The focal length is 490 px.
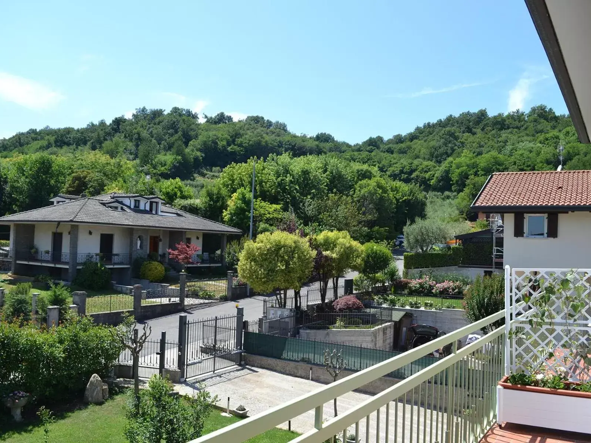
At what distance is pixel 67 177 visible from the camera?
59.3 meters

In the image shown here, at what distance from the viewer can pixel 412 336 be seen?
74.7 ft

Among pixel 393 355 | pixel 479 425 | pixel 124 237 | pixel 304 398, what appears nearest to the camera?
pixel 304 398

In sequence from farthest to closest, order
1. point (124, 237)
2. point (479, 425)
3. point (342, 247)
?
point (124, 237) → point (342, 247) → point (479, 425)

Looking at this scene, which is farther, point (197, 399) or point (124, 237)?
point (124, 237)

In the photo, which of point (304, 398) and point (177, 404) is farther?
point (177, 404)

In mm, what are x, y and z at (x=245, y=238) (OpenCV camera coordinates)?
(-4001, 1353, 39803)

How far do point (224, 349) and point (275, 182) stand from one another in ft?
113

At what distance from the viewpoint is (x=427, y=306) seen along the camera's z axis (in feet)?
79.3

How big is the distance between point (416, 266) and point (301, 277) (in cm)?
1308

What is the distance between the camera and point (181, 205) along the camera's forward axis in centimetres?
4941

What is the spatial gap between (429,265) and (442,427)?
30.9m

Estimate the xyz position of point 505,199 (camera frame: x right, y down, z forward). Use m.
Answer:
(9.15, -0.97, 21.58)

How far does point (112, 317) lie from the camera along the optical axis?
22.1m

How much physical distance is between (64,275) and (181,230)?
8.98m

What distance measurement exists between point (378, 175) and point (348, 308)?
51423 mm

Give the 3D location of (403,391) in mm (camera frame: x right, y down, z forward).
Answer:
(578, 909, 2638)

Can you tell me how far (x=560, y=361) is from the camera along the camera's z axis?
5.08 metres

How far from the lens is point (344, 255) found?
25.5m

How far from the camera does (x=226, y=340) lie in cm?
1876

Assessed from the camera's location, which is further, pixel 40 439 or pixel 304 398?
pixel 40 439

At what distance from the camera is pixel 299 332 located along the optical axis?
21.2m

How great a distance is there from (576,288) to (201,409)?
8.17 meters
